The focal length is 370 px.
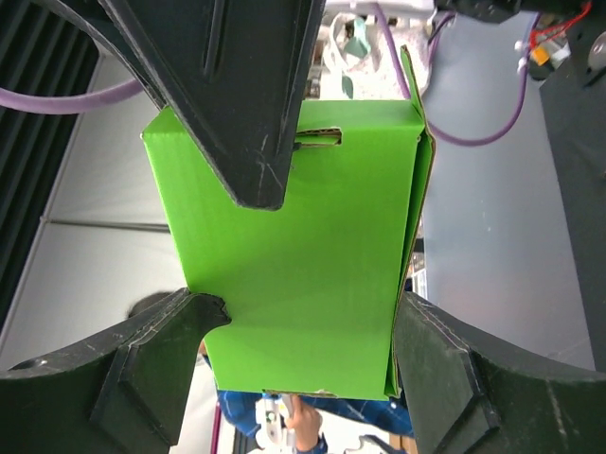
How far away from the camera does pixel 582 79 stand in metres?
0.332

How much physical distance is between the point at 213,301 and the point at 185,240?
3.0 cm

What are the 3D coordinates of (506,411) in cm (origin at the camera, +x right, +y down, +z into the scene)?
(3.8, 3.4, 6.8)

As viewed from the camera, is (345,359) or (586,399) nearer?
(586,399)

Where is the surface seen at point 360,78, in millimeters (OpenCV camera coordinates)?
(122, -302, 764)

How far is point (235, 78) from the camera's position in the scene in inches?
3.63

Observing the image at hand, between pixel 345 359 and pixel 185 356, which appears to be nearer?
pixel 185 356

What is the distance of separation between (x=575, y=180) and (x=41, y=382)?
16.09 inches

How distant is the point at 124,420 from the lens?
9.0 centimetres

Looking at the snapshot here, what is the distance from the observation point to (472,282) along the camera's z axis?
52.1 cm

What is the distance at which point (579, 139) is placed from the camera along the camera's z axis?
1.106 ft

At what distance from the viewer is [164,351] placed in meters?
0.108

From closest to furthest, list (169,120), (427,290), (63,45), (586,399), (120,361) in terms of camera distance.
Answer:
(586,399)
(120,361)
(169,120)
(427,290)
(63,45)

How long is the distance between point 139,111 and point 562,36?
273.7 centimetres

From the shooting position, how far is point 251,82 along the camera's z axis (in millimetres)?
93

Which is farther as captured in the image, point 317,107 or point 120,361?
point 317,107

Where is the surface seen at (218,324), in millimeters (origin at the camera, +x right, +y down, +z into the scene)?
(-34, 41, 152)

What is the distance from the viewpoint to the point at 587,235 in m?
0.318

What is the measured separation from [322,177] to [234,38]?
4.3 centimetres

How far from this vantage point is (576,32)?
343mm

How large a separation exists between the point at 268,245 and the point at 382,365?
7.8cm

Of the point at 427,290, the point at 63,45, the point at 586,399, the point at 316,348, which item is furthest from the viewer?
the point at 63,45

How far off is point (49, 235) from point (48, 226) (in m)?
0.065
